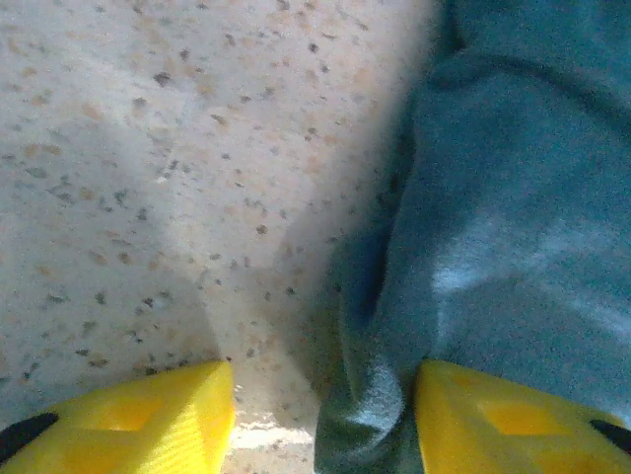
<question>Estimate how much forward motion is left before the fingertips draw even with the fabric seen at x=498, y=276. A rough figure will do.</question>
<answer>2 cm</answer>
